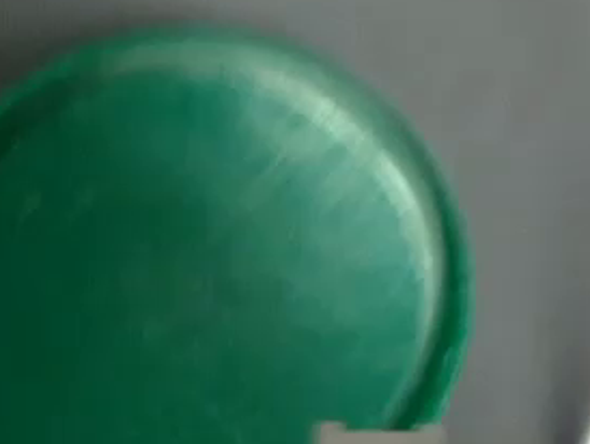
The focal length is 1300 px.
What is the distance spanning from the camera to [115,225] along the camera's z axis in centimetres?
20.3

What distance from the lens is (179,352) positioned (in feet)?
0.686

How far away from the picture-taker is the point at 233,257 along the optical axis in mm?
205

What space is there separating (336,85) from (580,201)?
0.045 metres

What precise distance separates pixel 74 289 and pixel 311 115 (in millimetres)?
46

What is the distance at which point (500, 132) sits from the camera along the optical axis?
20.6cm

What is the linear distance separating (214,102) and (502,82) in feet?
0.149

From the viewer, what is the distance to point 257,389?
21.2 cm

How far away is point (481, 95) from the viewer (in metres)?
0.205

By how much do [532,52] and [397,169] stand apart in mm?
28

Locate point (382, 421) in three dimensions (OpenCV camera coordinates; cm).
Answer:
(1.4, 3.3, 21.5)

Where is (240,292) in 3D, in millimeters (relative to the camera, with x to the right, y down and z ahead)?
(-9, 11, 207)

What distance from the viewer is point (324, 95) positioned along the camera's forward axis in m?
0.200

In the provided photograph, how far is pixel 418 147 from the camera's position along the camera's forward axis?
0.204 metres

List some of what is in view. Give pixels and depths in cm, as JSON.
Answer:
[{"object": "green lid", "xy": [179, 287], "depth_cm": 20.6}]
